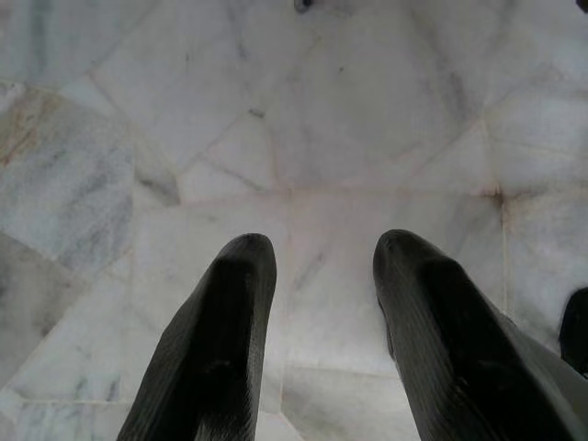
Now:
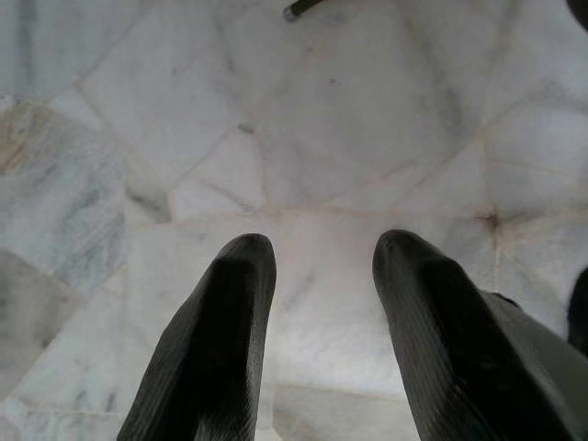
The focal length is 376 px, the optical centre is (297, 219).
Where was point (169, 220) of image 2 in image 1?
[178, 202]
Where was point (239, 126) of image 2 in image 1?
[250, 111]
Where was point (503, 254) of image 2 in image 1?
[509, 231]
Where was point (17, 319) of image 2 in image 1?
[17, 306]
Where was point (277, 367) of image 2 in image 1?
[286, 348]
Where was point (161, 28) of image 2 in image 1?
[173, 20]
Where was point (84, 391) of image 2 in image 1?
[84, 380]
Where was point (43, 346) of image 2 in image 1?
[43, 334]
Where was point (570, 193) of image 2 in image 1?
[571, 171]
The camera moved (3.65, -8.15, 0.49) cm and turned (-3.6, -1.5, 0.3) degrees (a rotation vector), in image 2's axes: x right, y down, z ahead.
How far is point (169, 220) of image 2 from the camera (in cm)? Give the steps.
Same point in image 1: (178, 202)
Lens distortion: small
With the camera's turn undone = (178, 202) rotated by (3.6, 1.5, -0.3) degrees = (188, 179)
Parallax in y = 179 - 220 = -41 px
Pixels from centre = 179 - 219 = -40 px
Depth = (focal length * move down - pixels from centre * move ahead) / parallax = (376 * (-8.15) - (-40) * 0.49) / (-41) = (-3064.4 - (-19.6)) / (-41) = -3044.8 / (-41) = 74.3 cm
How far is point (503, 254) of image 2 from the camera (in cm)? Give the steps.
Same point in image 1: (509, 231)
Lens distortion: small
With the camera's turn undone = (509, 231) rotated by (3.6, 1.5, -0.3) degrees = (522, 206)
Parallax in y = 206 - 254 = -48 px
Pixels from centre = 206 - 219 = -13 px
Depth = (focal length * move down - pixels from centre * move ahead) / parallax = (376 * (-8.15) - (-13) * 0.49) / (-48) = (-3064.4 - (-6.37)) / (-48) = -3058.03 / (-48) = 63.7 cm
